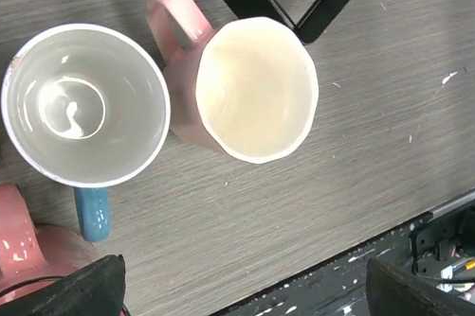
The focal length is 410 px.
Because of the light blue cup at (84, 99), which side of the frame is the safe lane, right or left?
right

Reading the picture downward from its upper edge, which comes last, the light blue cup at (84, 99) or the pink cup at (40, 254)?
the pink cup

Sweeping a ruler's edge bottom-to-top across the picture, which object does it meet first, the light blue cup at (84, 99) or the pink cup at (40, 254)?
the pink cup

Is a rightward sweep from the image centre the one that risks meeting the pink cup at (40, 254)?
no

